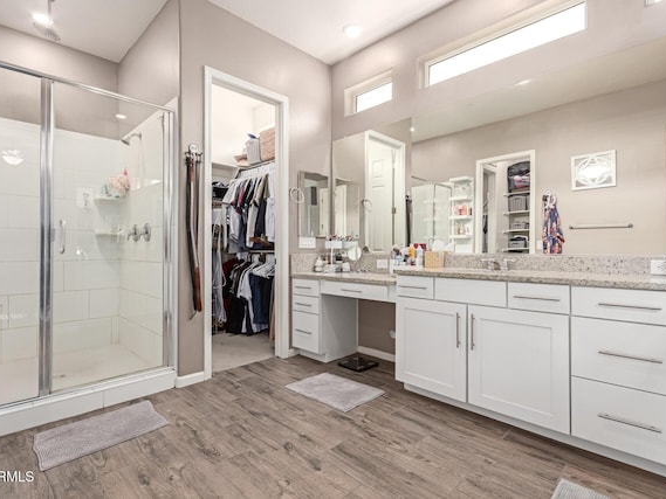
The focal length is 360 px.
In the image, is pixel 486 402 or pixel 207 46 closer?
pixel 486 402

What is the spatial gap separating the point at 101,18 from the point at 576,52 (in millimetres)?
3755

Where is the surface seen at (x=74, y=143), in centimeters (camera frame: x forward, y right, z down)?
(251, -184, -76)

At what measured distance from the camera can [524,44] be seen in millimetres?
2609

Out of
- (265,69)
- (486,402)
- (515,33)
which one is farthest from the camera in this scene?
(265,69)

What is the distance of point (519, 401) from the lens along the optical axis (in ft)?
6.60

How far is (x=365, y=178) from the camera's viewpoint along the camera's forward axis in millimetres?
3506

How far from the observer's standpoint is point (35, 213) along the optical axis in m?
2.27

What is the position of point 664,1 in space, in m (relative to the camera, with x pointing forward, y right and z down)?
(2.03, 1.84, -1.38)

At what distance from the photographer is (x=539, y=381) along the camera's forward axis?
1.94m

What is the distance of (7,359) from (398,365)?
104 inches

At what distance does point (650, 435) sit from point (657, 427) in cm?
5

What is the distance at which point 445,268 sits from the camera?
288cm

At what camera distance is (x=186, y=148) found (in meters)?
2.72

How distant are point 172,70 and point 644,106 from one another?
3.18 meters

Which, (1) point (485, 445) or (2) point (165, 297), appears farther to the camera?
(2) point (165, 297)

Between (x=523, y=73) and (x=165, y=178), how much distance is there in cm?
273

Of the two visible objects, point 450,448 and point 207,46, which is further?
point 207,46

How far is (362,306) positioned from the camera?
141 inches

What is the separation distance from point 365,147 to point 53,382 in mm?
3056

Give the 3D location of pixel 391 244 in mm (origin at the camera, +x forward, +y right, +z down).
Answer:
(3303, 537, -43)

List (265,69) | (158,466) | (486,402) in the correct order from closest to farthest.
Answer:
(158,466) → (486,402) → (265,69)

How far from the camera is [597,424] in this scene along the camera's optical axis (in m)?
1.76
